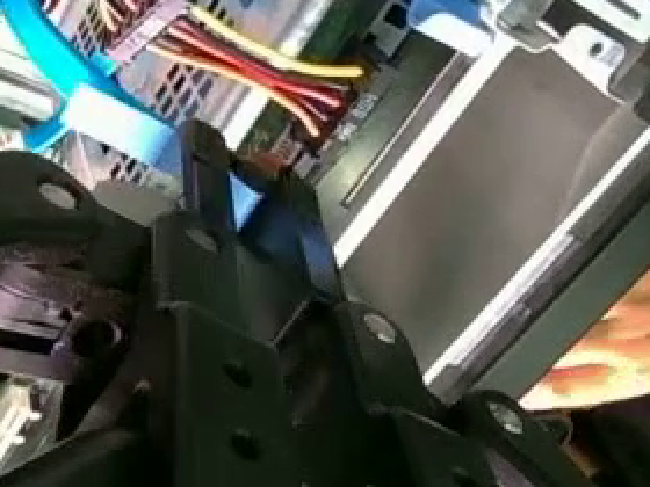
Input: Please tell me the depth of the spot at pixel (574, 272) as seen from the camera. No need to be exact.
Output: 23 centimeters.
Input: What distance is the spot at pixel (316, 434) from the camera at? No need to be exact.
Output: 12 centimeters.
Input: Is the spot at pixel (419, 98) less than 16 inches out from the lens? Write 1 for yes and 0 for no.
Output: 1
